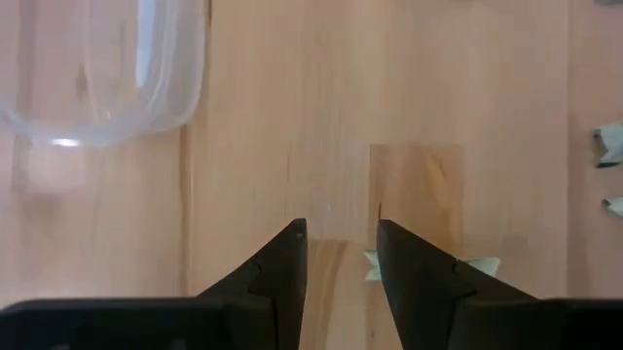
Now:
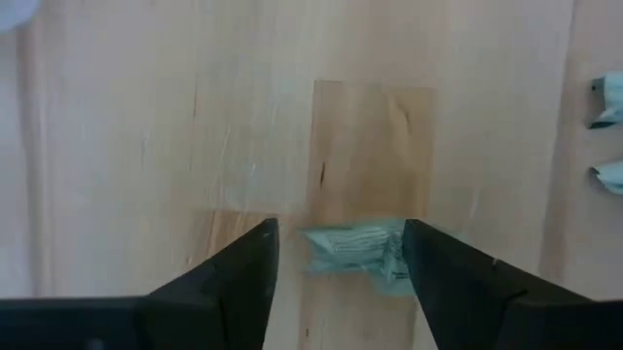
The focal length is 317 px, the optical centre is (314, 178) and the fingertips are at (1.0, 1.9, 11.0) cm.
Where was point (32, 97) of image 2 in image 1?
[186, 169]
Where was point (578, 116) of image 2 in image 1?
[586, 158]
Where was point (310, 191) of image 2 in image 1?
[370, 224]
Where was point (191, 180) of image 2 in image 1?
[286, 218]
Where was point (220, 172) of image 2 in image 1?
[306, 212]
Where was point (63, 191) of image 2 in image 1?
[203, 229]
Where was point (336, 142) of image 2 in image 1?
[388, 188]
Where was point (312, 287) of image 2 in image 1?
[373, 295]
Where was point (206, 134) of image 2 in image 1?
[296, 186]
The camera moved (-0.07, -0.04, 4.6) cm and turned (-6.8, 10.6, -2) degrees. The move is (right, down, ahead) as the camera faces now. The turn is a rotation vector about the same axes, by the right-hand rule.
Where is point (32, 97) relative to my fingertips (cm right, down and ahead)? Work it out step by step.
Match in image 1: (186, 169)
Lens distortion: small
Without the rotation = (186, 169) rotated by (6.8, -10.6, 2) degrees = (110, 122)
Disparity in x = 110 - 32 = 78 px
Pixels from centre = 110 - 314 = -204 px
Depth = (focal length * move right - pixels from centre * move ahead) / disparity = (317 * (-0.07) - (-204) * 4.6) / 78 = (-22.19 - (-938.4)) / 78 = 916.21 / 78 = 11.7 cm
Right of the camera ~ -10.6 cm
Down from the camera ~ -3.0 cm
From the fingertips = (right, down, depth) - fingertips = (-10.6, -3.0, 11.7) - (1.0, 1.9, 11.0) = (-11.6, -4.9, 0.7) cm
Would closing now pinch that exact spot? no
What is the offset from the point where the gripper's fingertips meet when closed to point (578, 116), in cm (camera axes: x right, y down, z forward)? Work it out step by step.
Match in image 1: (586, 158)
Lens distortion: small
Without the rotation = (586, 158) rotated by (6.8, -10.6, 2) degrees = (501, 132)
Disparity in x = 501 - 578 = -77 px
Pixels from centre = 501 - 314 = 187 px
Depth = (focal length * move right - pixels from centre * move ahead) / disparity = (317 * (-0.07) - 187 * 4.6) / (-77) = (-22.19 - 860.2) / (-77) = -882.39 / (-77) = 11.5 cm
Right of the camera = (x - centre x) * depth / focal length = (578 - 314) * 11.5 / 317 = 9.6 cm
Down from the camera = (y - centre y) * depth / focal length = (116 - 178) * 11.5 / 317 = -2.2 cm
From the fingertips = (right, down, depth) - fingertips = (9.6, -2.2, 11.5) - (1.0, 1.9, 11.0) = (8.6, -4.1, 0.5) cm
Would closing now pinch that exact spot? no
